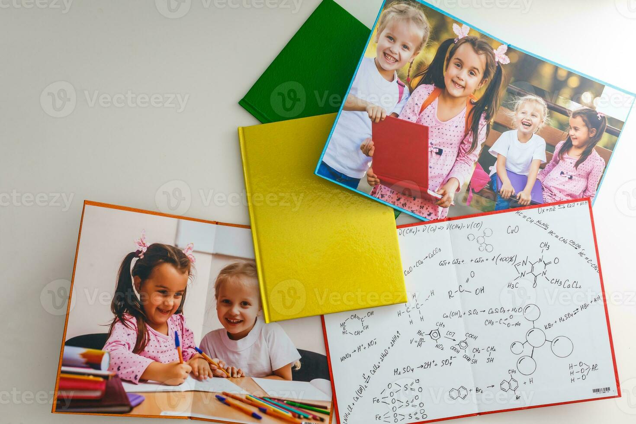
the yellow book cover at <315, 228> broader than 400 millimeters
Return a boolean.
False

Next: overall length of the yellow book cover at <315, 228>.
300 millimeters

